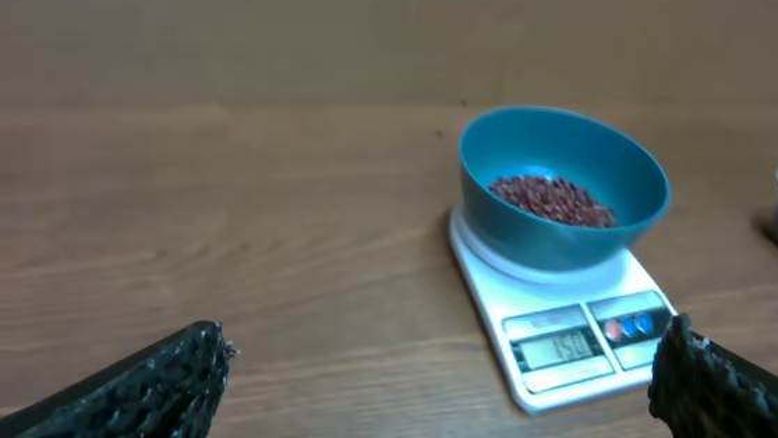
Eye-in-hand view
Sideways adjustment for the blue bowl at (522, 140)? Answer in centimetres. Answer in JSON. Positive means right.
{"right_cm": 7.0}
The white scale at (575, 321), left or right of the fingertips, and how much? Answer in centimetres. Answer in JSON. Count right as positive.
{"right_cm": 9.5}
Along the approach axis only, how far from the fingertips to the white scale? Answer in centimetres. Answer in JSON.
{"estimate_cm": 18.9}
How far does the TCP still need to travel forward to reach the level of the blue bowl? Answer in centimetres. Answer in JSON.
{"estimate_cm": 33.8}
